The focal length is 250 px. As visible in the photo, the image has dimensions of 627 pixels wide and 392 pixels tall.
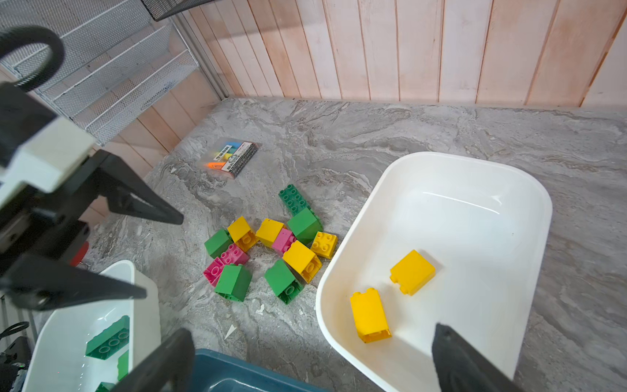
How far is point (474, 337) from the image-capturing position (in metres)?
0.240

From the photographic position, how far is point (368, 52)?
51.1 centimetres

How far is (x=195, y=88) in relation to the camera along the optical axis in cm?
82.7

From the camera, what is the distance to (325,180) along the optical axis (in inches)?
17.50

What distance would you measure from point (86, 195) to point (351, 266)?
26.6 cm

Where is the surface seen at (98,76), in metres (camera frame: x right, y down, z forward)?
(-0.527, -0.273, 0.598)

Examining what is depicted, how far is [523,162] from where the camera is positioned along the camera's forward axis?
1.111 ft

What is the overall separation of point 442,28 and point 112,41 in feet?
2.444

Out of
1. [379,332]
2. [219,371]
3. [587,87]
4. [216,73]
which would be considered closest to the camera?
[379,332]

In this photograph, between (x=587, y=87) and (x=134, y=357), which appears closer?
(x=134, y=357)

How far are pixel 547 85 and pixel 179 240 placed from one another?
680mm

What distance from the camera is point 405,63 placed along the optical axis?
1.591 feet

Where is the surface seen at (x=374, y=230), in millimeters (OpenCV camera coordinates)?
(78, 42, 319)

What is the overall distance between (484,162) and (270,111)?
0.534 metres

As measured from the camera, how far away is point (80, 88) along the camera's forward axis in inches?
22.61

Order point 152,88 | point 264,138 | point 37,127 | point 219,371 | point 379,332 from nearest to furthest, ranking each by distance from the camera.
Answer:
point 37,127 → point 379,332 → point 219,371 → point 264,138 → point 152,88

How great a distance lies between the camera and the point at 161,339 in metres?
0.361

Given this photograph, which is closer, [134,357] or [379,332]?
[379,332]

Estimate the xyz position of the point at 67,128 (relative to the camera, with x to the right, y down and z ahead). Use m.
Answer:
(-0.146, -0.037, 0.144)

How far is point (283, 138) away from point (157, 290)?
1.227ft

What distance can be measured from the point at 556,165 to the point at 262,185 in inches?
17.86

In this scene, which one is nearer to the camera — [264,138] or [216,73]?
[264,138]

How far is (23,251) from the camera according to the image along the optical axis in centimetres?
16.7
